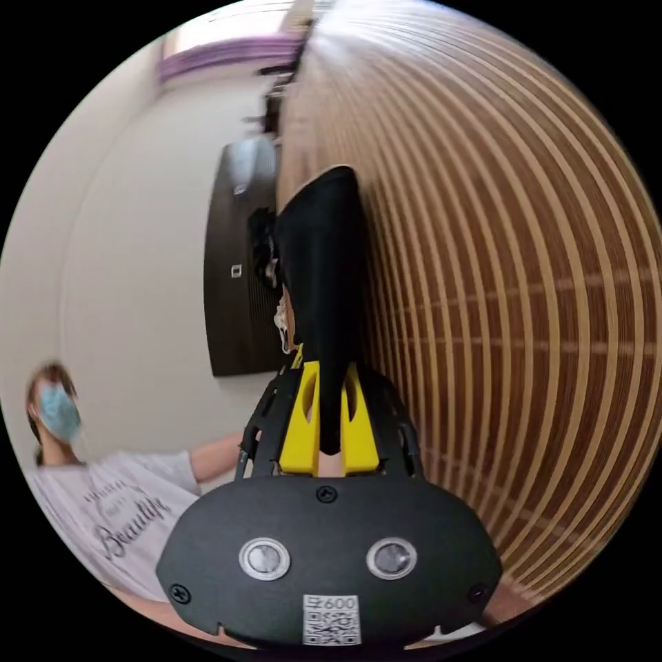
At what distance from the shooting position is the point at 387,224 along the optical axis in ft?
0.29
